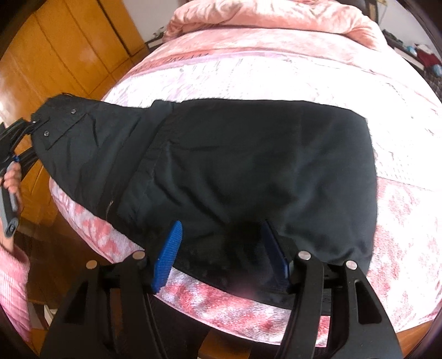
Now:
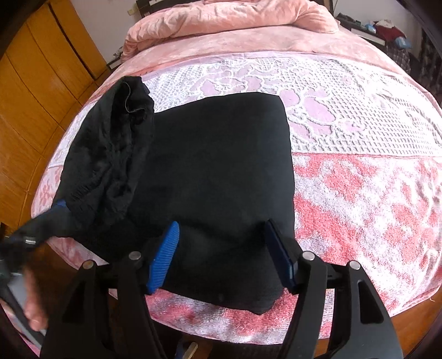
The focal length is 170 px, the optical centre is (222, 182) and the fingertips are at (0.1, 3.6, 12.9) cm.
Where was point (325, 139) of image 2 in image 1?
[389, 165]
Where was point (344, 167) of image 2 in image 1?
[400, 194]
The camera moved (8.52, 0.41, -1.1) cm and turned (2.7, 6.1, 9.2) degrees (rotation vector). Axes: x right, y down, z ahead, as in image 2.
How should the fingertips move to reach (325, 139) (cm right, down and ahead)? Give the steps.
Match in image 1: (389, 165)
Lens distortion: too large to triangulate
Depth ≈ 20.3 cm
Right of the camera ≈ 14.6 cm
Down from the camera ≈ -6.1 cm
From the fingertips = (right, down, depth) − fingertips = (14.6, -6.1, 20.3) − (0.1, 3.6, 12.9) = (14.5, -9.7, 7.4) cm
Between the fingers? no
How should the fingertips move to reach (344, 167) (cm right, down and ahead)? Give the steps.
Match in image 1: (400, 194)
Lens distortion: too large to triangulate
Depth ≈ 17.7 cm
Right of the camera ≈ 15.6 cm
Down from the camera ≈ -2.0 cm
From the fingertips = (right, down, depth) − fingertips = (15.6, -2.0, 17.7) − (0.1, 3.6, 12.9) = (15.5, -5.6, 4.8) cm
Between the fingers? no
